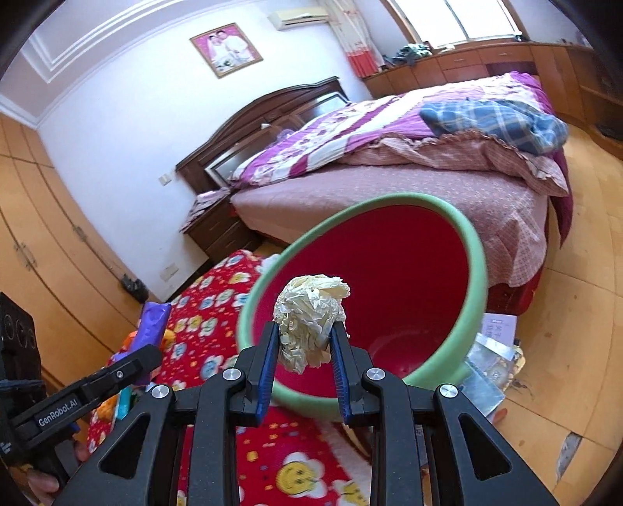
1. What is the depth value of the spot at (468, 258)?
153 mm
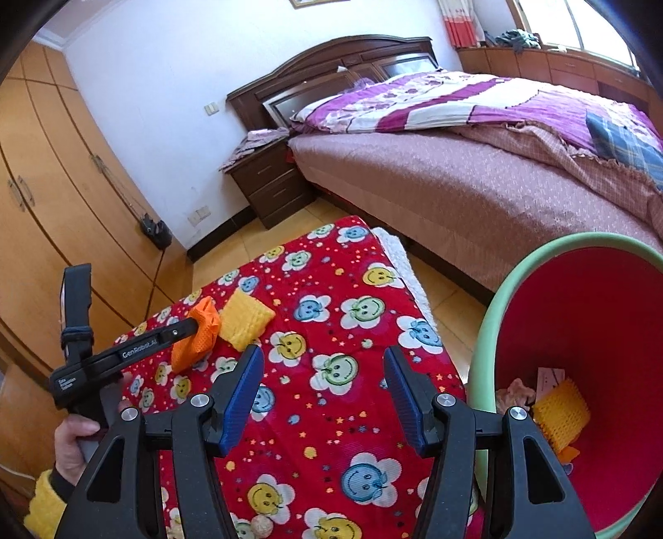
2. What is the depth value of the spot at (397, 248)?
337 mm
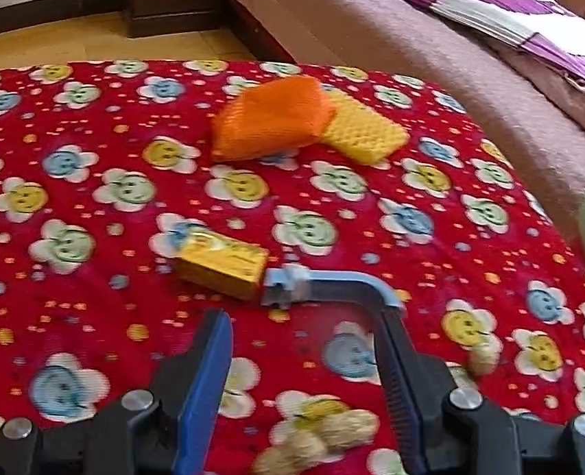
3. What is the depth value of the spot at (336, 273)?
220 mm
